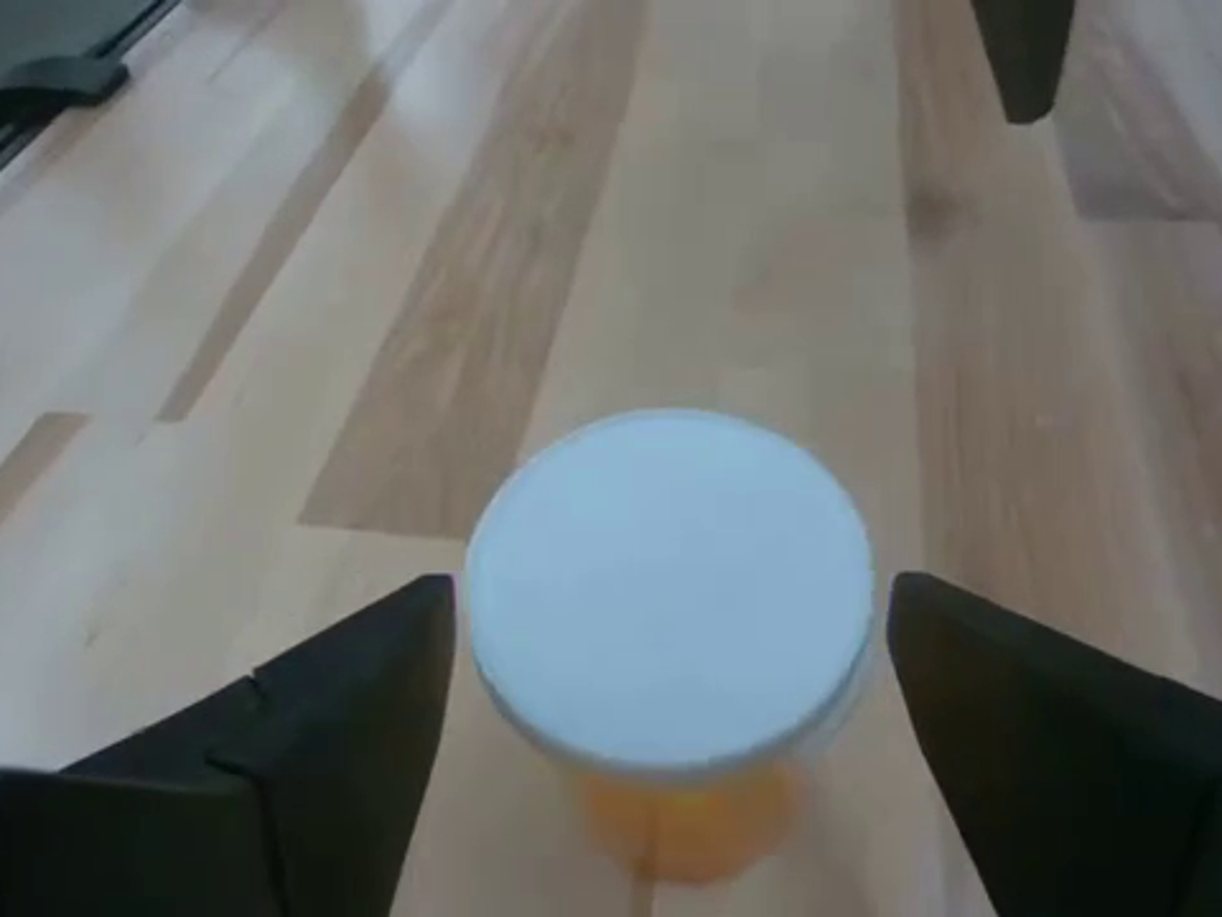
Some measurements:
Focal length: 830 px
Question: The white cap at 670,571 width? A rough figure will do.
Answer: The true width of the white cap at 670,571 is 4 cm.

Question: From where this photo was taken, how far away is the white cap at 670,571? A rough figure will do.
Answer: The depth of the white cap at 670,571 is 9 cm.

